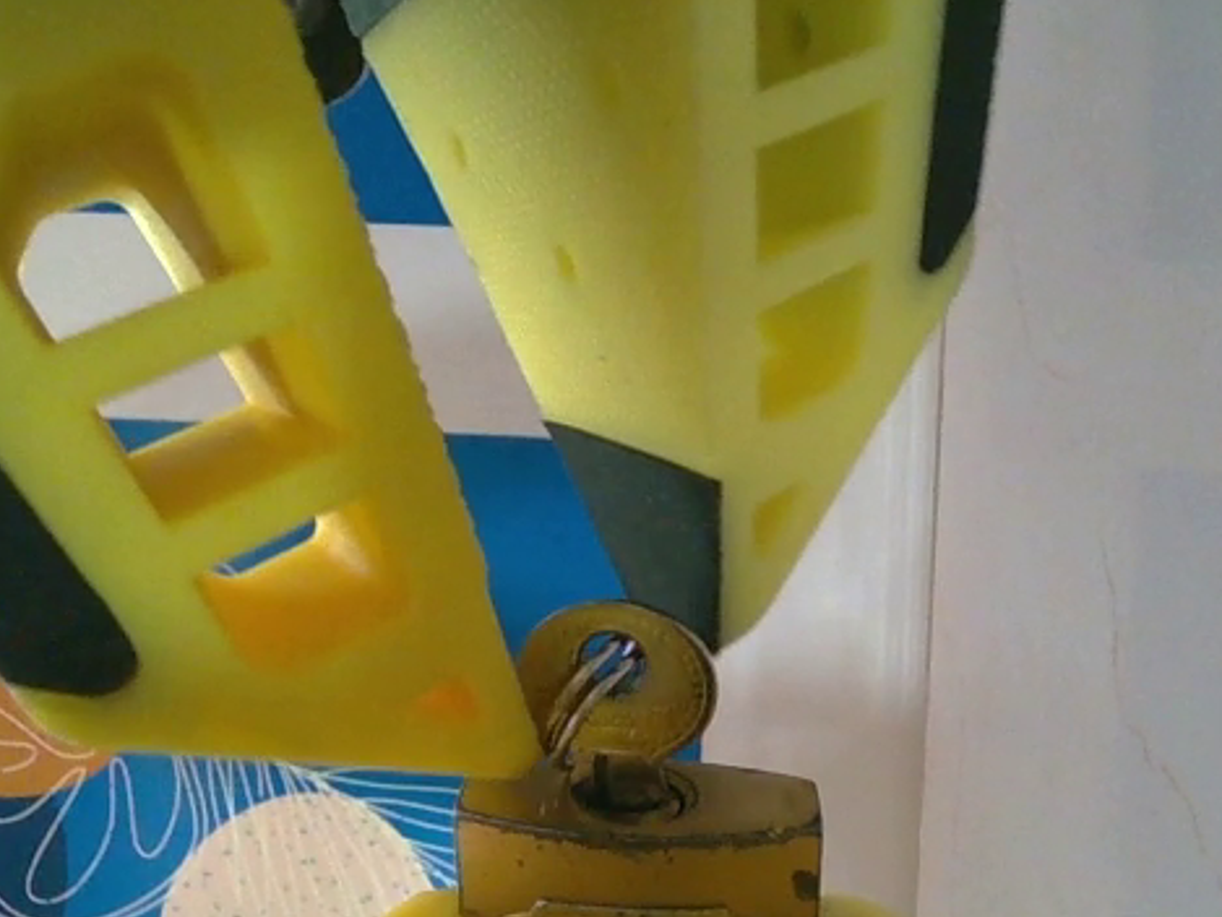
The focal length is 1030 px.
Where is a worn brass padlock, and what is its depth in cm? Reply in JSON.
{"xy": [639, 889], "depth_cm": 7.8}
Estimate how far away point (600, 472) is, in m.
0.09
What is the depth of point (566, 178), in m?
0.07
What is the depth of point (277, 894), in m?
0.60
